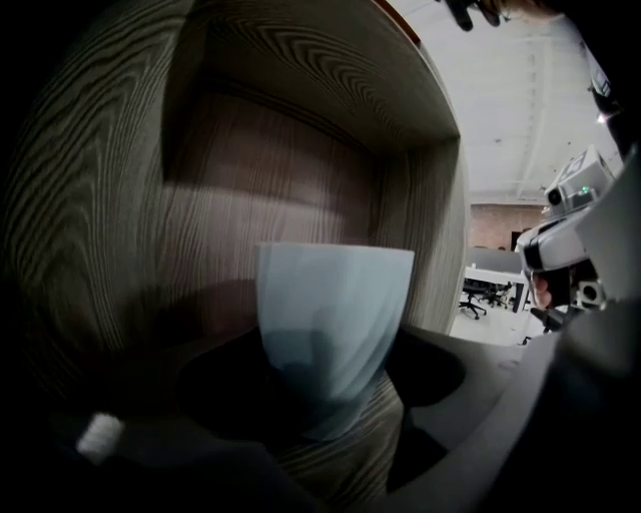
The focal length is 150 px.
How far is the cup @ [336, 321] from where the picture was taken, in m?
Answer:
Maybe 0.063 m.
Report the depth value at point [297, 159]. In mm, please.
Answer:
That's 140 mm.
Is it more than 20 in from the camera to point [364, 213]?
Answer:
no
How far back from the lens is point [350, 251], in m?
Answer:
Depth: 0.060 m.
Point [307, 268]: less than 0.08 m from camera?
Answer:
yes
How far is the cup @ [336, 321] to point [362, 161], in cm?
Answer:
21.8 cm or so.
